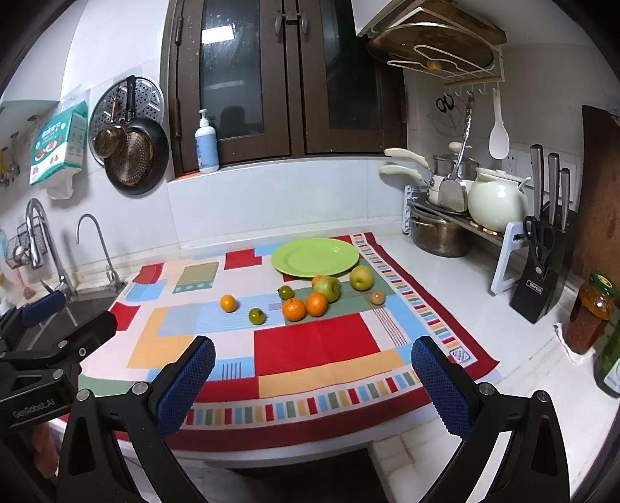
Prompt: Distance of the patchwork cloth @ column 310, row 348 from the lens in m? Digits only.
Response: 0.353

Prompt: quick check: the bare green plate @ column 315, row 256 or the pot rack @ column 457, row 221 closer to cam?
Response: pot rack

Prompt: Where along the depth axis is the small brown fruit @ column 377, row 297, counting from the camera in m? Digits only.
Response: 0.432

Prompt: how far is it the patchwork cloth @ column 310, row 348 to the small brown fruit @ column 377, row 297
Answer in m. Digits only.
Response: 0.162

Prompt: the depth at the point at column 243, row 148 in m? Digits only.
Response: 0.629

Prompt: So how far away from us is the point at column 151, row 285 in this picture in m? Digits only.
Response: 0.539

